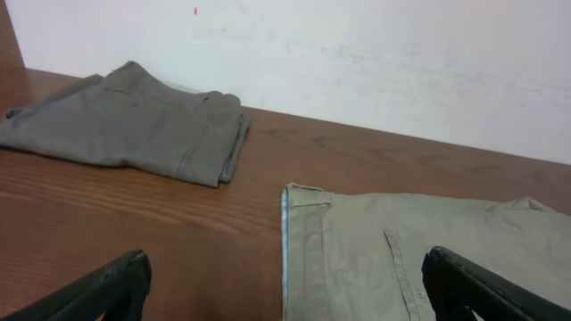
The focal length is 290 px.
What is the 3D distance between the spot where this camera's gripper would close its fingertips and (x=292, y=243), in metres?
0.23

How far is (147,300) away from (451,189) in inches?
17.91

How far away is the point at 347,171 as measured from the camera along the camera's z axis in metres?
0.46

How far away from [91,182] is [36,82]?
14.27 inches

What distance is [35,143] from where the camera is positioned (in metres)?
0.35

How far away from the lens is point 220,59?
562mm

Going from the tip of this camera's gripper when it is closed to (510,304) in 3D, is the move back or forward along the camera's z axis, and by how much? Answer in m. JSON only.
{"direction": "back", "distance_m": 0.034}

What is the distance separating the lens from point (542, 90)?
1.813ft

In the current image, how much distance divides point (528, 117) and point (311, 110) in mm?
442

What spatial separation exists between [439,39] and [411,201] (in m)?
0.31

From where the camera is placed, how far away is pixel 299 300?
0.26 meters

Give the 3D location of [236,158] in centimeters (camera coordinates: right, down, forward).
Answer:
(-7.6, -0.4, 43.1)

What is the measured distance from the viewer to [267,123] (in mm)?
562

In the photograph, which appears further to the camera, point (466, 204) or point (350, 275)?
point (466, 204)

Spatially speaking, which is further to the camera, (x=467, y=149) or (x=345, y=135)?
(x=467, y=149)

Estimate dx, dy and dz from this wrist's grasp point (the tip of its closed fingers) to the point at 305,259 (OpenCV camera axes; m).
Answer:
(0.020, 0.069, 0.209)

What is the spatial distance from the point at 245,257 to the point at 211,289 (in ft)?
0.15

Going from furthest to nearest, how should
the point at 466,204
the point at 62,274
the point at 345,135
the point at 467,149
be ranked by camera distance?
1. the point at 467,149
2. the point at 345,135
3. the point at 466,204
4. the point at 62,274

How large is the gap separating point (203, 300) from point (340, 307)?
0.403 feet

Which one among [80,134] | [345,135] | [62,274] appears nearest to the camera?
[62,274]

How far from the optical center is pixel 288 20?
516mm

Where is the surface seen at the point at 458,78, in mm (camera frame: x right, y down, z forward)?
(326, -159, 550)

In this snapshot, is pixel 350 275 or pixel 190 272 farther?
pixel 350 275

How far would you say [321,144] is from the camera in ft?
1.73

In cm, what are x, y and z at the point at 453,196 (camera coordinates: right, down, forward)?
(26.1, 5.6, 45.4)

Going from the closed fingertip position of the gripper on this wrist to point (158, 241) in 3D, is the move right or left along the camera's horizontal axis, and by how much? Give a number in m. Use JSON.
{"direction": "left", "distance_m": 0.131}

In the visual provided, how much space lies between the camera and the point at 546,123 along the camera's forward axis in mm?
589
